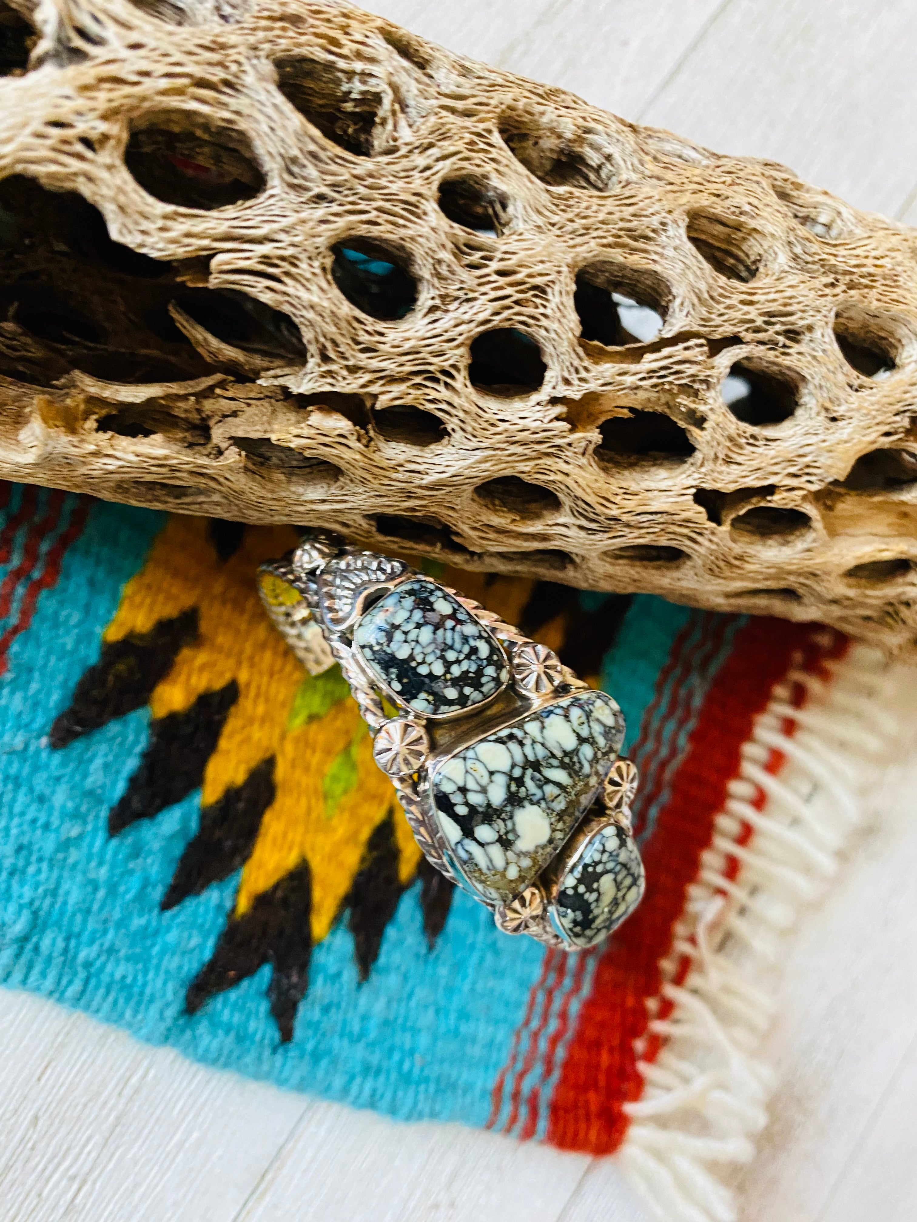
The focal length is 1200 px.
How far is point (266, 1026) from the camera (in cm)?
17.8
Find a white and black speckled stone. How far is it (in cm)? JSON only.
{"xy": [523, 789], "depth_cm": 14.9}
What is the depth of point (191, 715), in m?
0.179
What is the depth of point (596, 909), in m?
0.157
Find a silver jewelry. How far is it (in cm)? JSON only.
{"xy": [476, 737], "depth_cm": 15.0}
